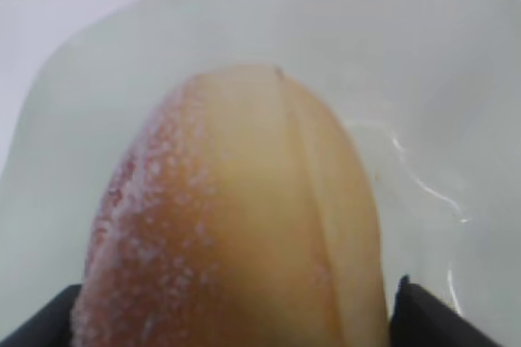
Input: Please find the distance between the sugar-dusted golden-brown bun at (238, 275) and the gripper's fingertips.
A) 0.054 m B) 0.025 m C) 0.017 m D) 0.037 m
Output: D)
